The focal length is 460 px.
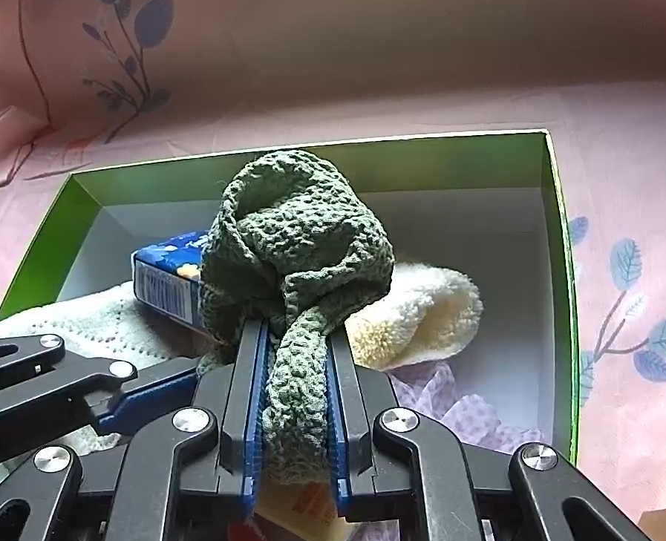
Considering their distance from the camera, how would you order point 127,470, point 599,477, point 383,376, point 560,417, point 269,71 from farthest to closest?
point 269,71 → point 599,477 → point 560,417 → point 383,376 → point 127,470

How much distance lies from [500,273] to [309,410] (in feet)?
0.432

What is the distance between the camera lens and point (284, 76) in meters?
0.364

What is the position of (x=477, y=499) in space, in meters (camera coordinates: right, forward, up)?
(0.026, 0.072, -0.041)

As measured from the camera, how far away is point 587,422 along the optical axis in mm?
169

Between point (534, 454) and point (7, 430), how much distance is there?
0.411ft

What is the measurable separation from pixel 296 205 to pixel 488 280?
11.5 centimetres

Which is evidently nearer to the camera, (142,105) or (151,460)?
(151,460)

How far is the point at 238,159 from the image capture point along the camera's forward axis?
21.3 cm

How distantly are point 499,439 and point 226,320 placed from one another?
0.337 ft

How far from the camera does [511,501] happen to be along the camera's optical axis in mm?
71

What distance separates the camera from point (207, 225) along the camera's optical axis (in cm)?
26.3

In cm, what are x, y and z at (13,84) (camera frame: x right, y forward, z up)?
(-38.0, 41.6, 21.3)

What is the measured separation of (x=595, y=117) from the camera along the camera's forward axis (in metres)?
0.248

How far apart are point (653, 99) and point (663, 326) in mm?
166

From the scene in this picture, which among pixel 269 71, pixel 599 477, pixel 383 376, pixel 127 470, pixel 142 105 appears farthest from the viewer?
pixel 142 105

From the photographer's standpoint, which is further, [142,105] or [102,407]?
[142,105]

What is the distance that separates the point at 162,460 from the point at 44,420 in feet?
0.210

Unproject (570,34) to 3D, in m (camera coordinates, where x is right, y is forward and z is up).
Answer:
(0.181, 0.273, 0.166)

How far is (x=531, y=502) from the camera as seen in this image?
63 millimetres

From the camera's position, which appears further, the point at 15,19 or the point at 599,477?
the point at 15,19

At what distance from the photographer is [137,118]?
0.395 m

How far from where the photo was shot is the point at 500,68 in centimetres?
29.8
